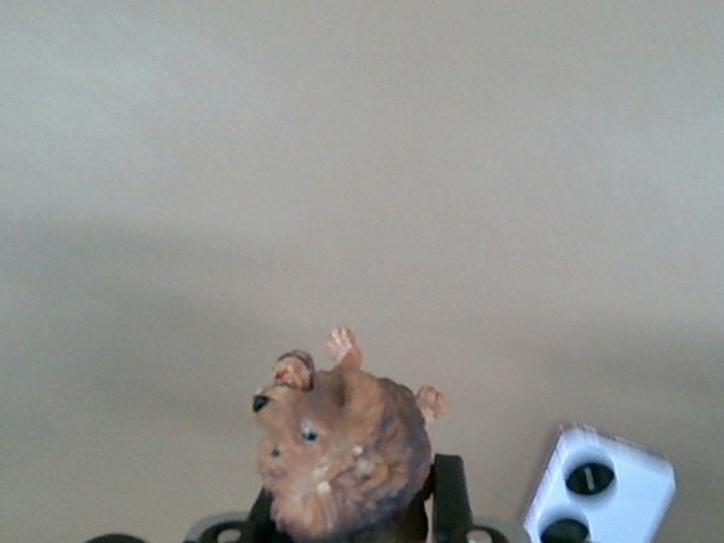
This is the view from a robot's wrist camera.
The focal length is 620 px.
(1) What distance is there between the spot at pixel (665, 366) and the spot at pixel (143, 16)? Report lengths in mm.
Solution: Estimated: 377 mm.
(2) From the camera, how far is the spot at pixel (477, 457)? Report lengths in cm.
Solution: Close to 38.2 cm.
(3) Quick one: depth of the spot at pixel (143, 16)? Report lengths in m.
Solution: 0.376 m, roughly.
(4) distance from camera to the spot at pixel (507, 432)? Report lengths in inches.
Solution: Roughly 14.9 in from the viewpoint.
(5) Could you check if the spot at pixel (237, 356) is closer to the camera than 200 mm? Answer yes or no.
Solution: no
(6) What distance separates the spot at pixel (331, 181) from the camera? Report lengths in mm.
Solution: 374 mm, roughly.
